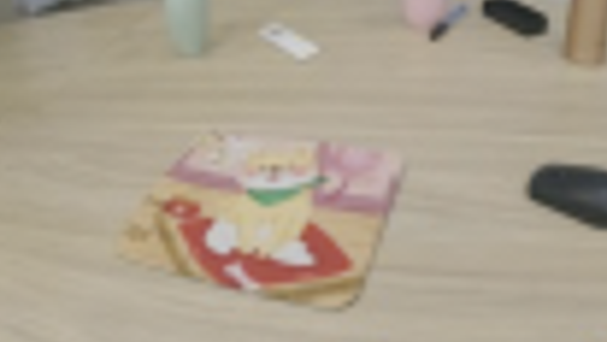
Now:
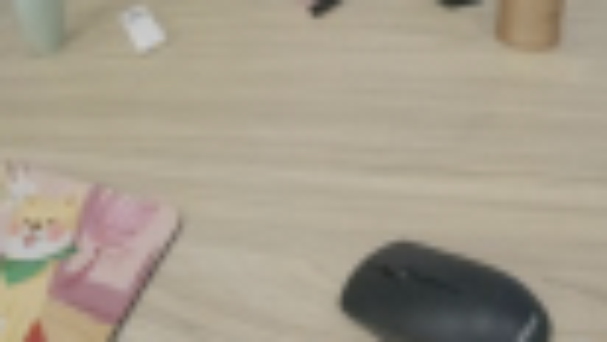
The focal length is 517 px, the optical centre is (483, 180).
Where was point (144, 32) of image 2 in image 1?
[295, 44]
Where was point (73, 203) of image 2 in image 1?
[305, 153]
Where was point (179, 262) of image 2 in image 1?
[414, 180]
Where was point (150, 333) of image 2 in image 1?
[410, 217]
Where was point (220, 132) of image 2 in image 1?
[405, 112]
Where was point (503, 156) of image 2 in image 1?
[588, 126]
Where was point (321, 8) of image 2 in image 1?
[435, 34]
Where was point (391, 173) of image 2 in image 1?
[528, 134]
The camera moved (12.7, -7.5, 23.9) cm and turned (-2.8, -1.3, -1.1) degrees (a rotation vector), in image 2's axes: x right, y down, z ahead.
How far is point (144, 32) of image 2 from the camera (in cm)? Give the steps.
Match in image 1: (295, 44)
Lens distortion: too large to triangulate
Depth by eye ≈ 48.2 cm
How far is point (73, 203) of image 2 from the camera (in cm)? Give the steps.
Match in image 1: (305, 153)
Lens distortion: too large to triangulate
Depth by eye ≈ 29.1 cm
